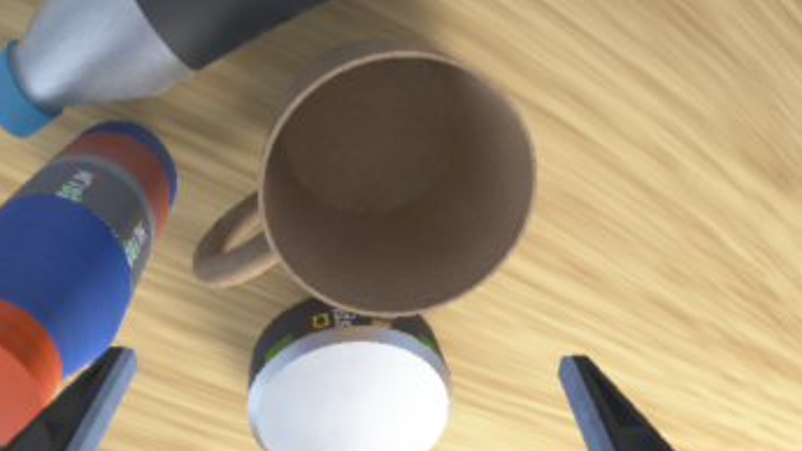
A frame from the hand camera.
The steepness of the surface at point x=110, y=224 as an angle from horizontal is 90°.
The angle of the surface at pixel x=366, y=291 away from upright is 1°.
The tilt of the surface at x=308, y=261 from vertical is 1°.
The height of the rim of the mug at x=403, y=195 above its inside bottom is 6.4 cm.
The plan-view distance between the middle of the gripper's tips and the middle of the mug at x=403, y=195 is 2.3 cm.
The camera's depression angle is 64°.
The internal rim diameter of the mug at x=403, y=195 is 7.3 cm.
